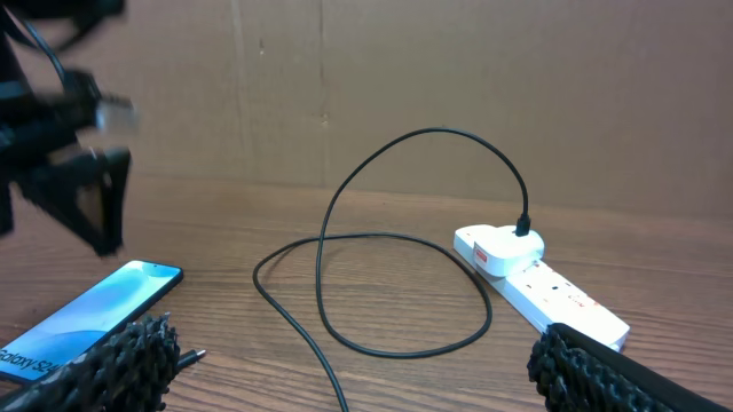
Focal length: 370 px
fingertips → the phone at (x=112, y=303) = 372 millimeters.
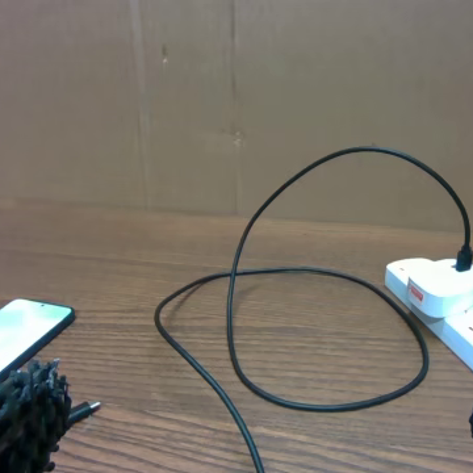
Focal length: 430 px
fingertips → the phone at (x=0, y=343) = 375 millimeters.
